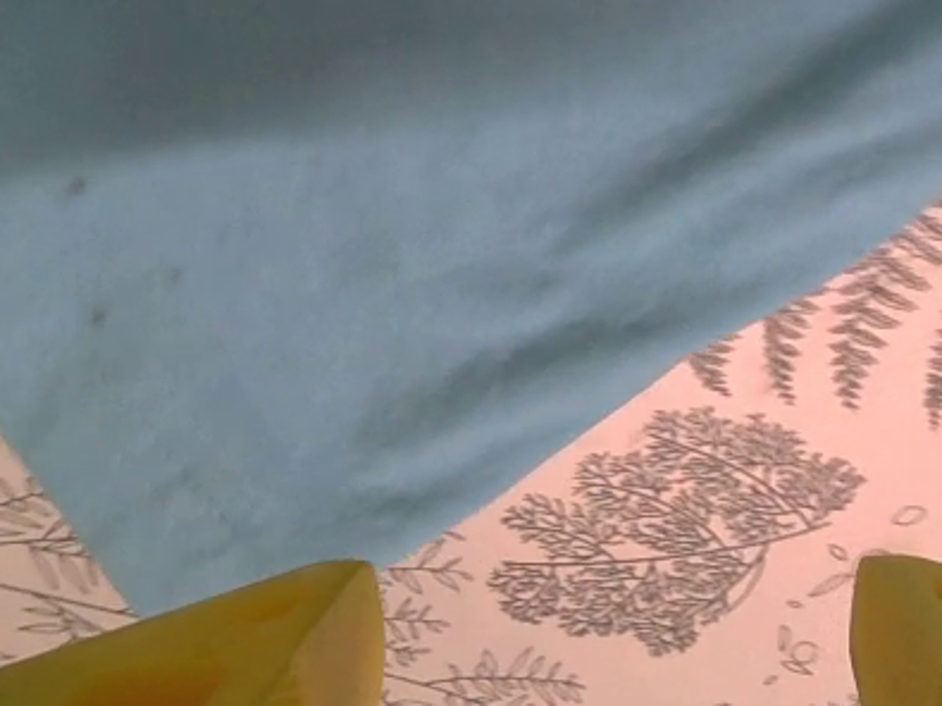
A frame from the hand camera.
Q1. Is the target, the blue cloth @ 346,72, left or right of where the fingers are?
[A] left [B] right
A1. [A] left

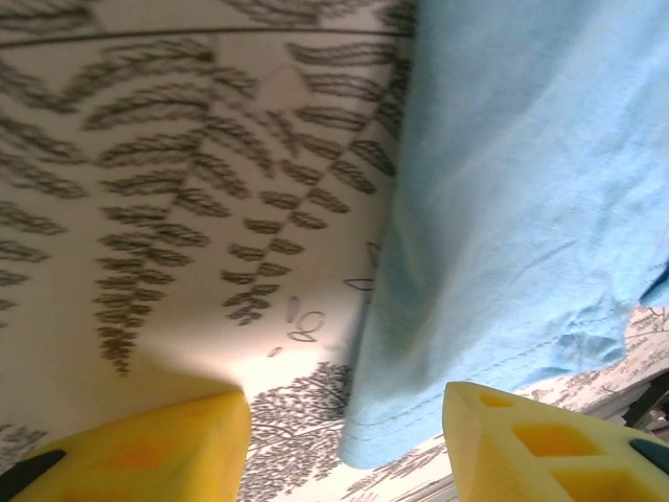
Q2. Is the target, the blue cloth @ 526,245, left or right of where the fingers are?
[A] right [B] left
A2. [A] right

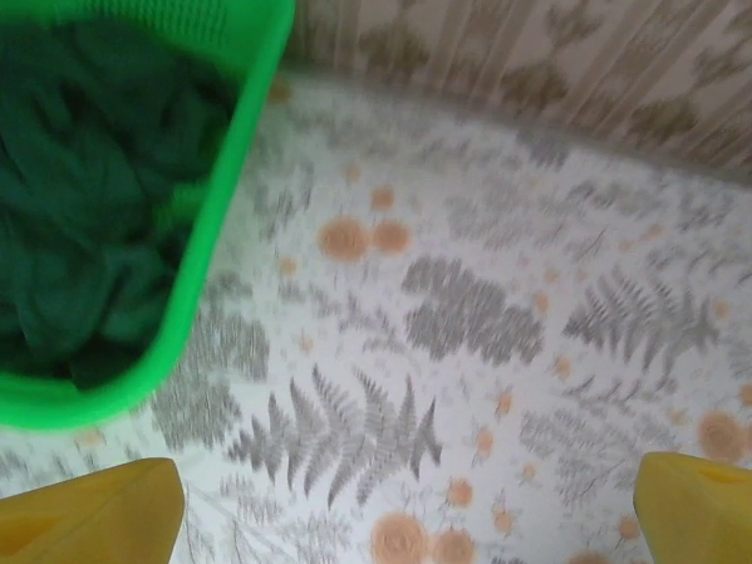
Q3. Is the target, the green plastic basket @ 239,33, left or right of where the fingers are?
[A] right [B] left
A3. [B] left

